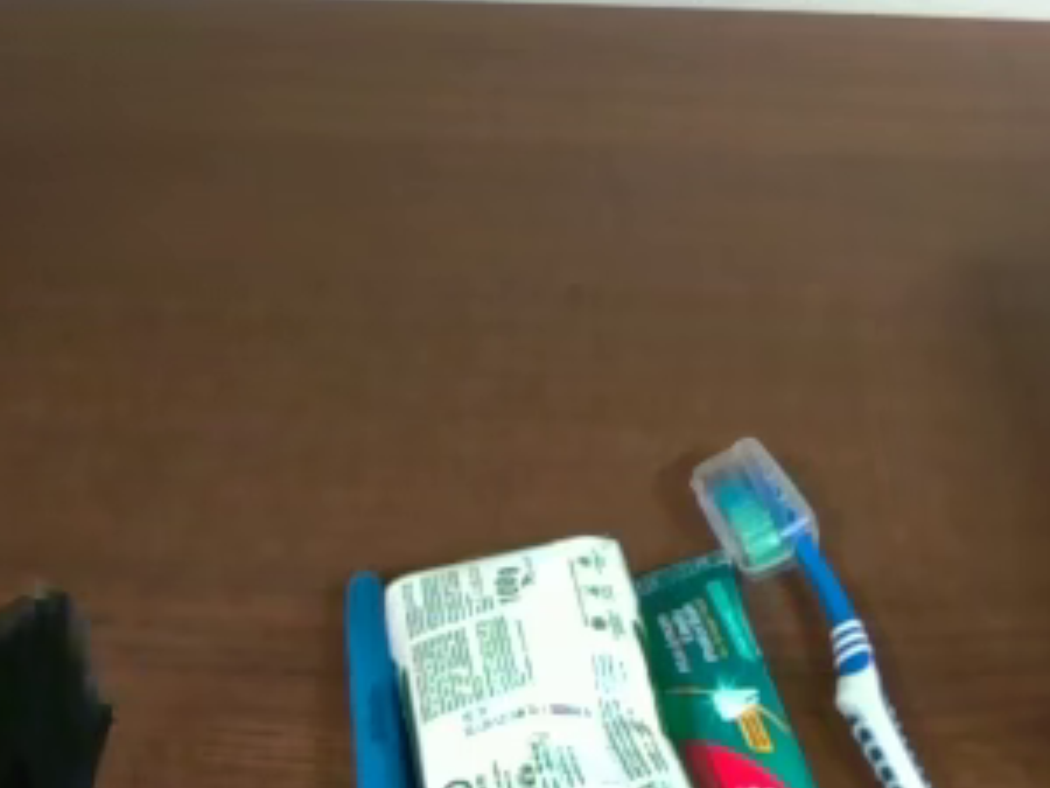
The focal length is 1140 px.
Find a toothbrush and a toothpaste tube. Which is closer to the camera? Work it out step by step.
Toothbrush: pixel (757, 506), depth ≈ 30.4 cm
Toothpaste tube: pixel (554, 786), depth ≈ 21.9 cm
Compare the depths: 21.9 < 30.4
Answer: toothpaste tube
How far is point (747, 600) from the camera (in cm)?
29.4
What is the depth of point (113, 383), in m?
0.356
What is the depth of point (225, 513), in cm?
31.4
